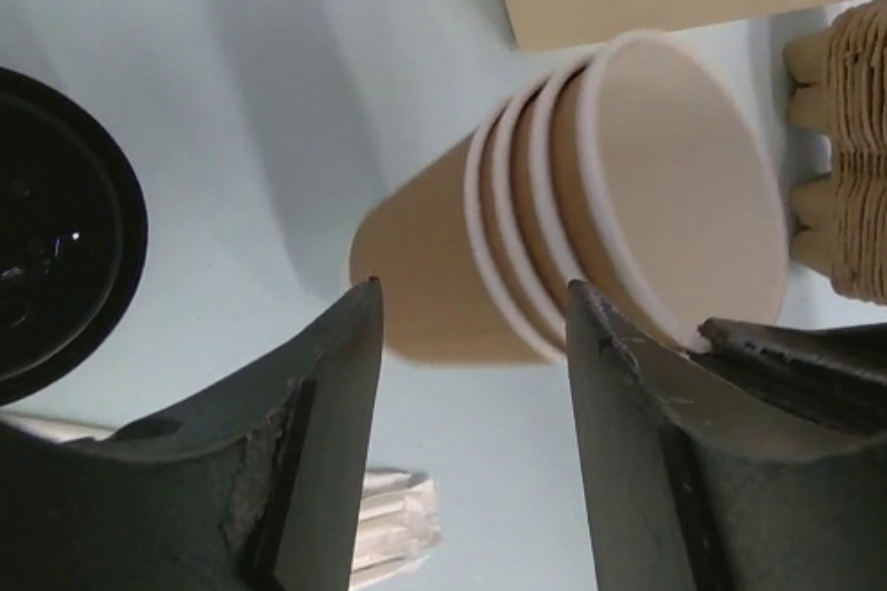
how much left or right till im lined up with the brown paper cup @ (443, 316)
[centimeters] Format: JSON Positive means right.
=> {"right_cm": -0.9}
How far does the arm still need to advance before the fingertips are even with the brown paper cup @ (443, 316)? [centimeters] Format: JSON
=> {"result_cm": 3.1}
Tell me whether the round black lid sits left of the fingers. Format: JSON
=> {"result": true}
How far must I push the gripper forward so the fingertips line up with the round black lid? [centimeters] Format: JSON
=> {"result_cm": 4.6}
